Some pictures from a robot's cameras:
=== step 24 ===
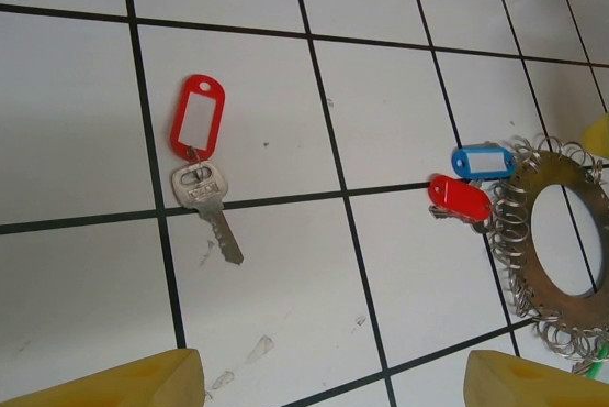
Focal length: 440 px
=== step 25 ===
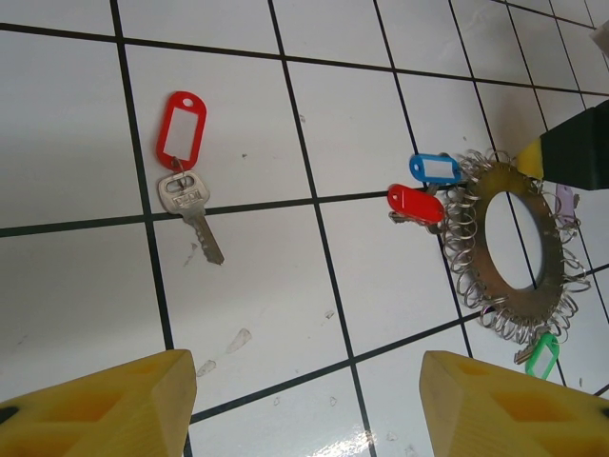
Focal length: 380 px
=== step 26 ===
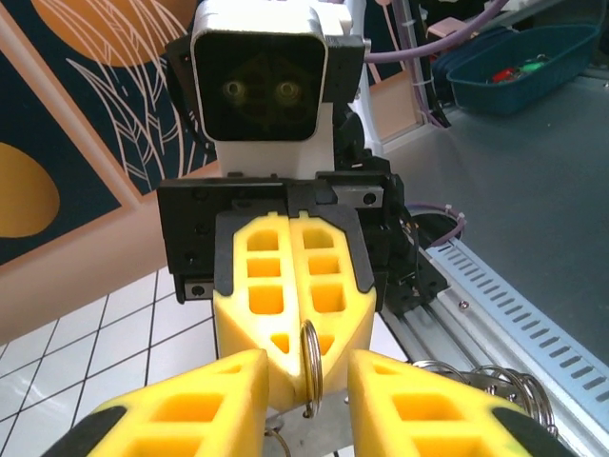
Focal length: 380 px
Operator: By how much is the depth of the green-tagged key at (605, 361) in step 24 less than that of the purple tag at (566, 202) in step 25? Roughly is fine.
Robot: 3 in
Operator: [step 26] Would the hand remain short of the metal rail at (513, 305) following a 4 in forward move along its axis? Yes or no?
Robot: yes
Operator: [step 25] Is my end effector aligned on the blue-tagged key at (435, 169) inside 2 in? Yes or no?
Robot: no
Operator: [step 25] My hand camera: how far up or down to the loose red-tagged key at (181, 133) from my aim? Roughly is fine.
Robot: up by 1 in
